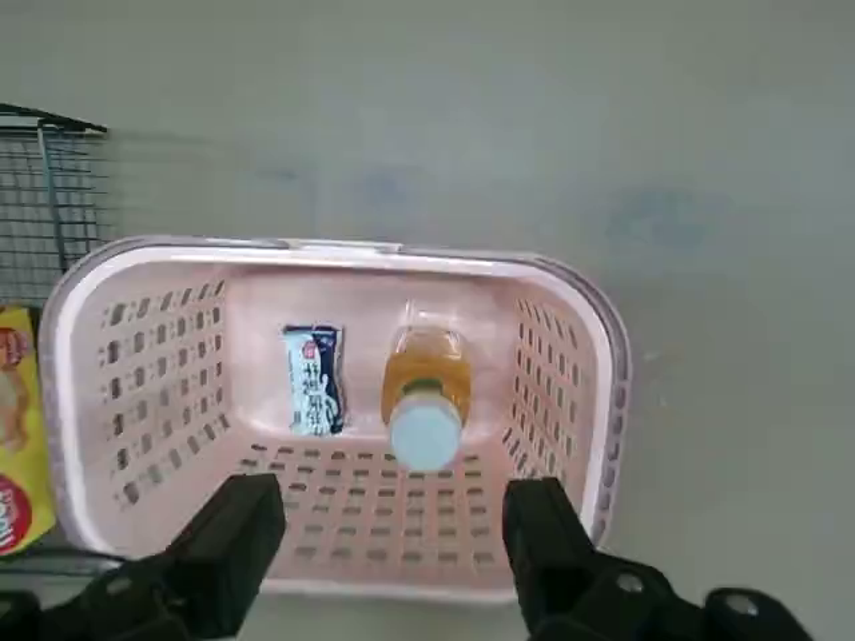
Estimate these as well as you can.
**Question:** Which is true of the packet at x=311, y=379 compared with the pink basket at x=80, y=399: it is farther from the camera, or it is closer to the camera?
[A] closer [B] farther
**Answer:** [B]

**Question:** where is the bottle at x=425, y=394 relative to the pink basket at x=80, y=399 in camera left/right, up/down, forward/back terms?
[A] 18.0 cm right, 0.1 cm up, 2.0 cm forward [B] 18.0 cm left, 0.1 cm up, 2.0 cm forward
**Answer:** [A]

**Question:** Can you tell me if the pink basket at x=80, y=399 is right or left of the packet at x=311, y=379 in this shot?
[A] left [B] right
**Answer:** [A]

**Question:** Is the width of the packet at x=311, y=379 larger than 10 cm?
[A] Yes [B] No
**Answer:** [B]

